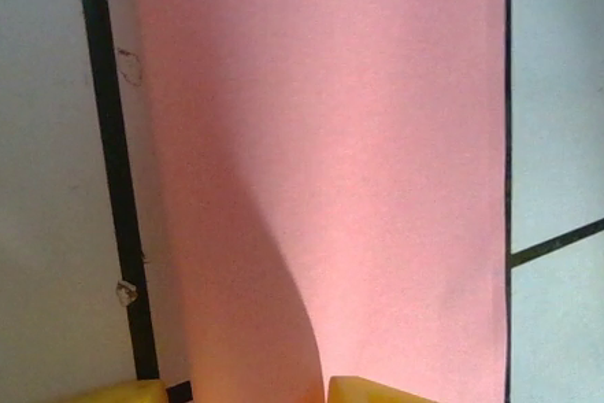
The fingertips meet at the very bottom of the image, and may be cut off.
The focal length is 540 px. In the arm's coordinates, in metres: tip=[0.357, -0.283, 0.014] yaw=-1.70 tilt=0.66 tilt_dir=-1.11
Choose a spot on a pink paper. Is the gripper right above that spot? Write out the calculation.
Pink paper: at (323, 21)
Going straight down, the gripper lands at: (226, 388)
Error right in the picture: about 0.020 m
Error up in the picture: about 0.067 m
Picture right, in the arm's axes = (cos(yaw), sin(yaw)) = (cos(-1.70), sin(-1.70)) = (-0.129, -0.992)
Picture up, in the arm's axes = (-sin(yaw), cos(yaw)) = (0.992, -0.129)
Move = error right * picture right + error up * picture up = 0.020 * (-0.129, -0.992) + 0.067 * (0.992, -0.129) = (0.064, -0.028) m
New position = tip + move = (0.357, -0.283) + (0.064, -0.028) = (0.421, -0.311) m
Length of the move = sqrt(0.064^2 + (-0.028)^2) = 0.070 m
Lined up (within 0.02 m)? 0.070 >= 0.02, so no
